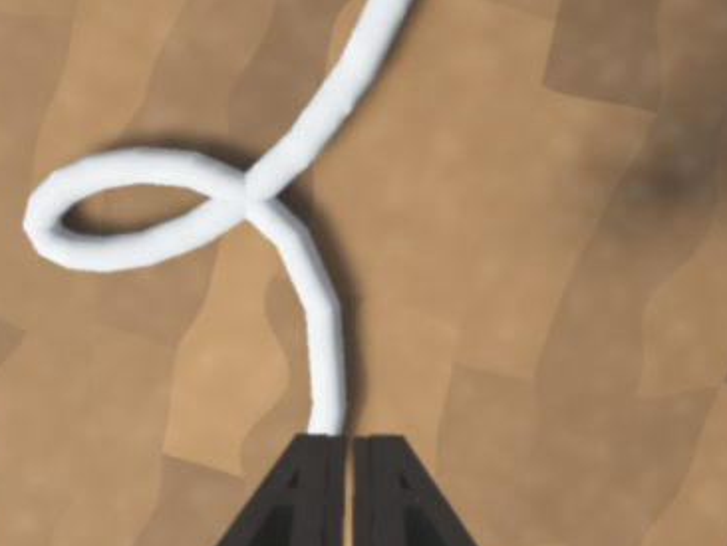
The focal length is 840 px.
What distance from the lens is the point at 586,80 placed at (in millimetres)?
146

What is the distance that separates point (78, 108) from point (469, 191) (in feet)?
0.234

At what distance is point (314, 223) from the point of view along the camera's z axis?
0.155 metres

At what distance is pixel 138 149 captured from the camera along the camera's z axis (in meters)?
0.146

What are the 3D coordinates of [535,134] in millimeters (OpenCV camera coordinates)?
(30, -25, 149)

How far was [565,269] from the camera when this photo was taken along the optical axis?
0.157 metres

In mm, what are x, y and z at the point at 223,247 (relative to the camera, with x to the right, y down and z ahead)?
(-26, -5, 157)

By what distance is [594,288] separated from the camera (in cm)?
15.8

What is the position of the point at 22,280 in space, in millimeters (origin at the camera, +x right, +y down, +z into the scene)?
(-65, 2, 160)

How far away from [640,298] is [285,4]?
8.4 centimetres

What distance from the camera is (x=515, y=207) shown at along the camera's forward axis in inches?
6.04

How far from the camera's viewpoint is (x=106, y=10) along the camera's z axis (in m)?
0.143

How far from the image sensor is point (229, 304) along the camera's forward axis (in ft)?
0.527

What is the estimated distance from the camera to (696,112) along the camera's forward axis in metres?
0.147
